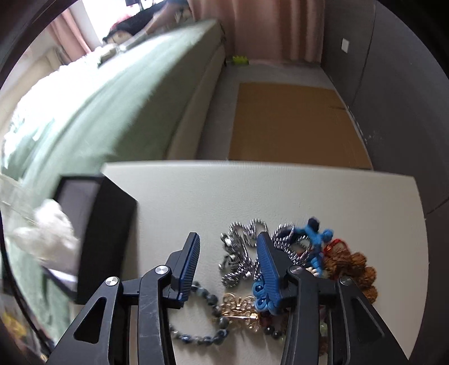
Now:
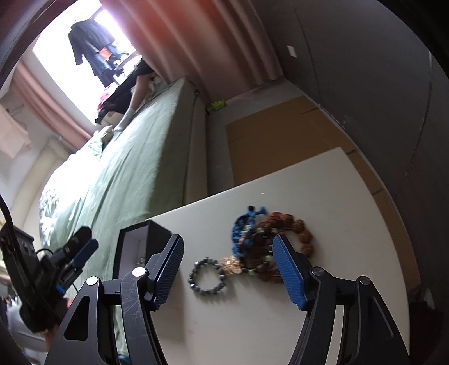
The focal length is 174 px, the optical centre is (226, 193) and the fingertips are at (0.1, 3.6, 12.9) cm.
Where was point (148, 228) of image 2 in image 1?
[98, 187]
